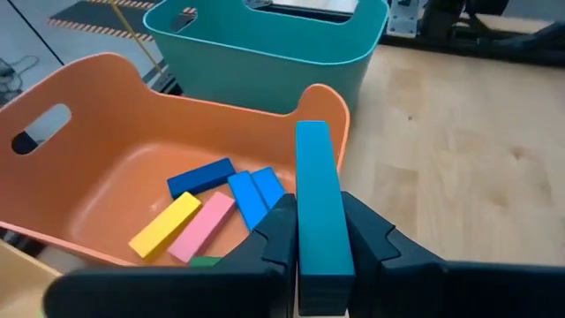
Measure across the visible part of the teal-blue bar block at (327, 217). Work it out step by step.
Real size ≈ 1.4 cm
Endpoints: (297, 218), (344, 217)
Size in the image = sqrt((344 - 297)^2 + (218 - 217)^2) = 47 px
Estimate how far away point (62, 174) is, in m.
0.28
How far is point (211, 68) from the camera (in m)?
0.32
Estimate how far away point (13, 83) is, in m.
1.92
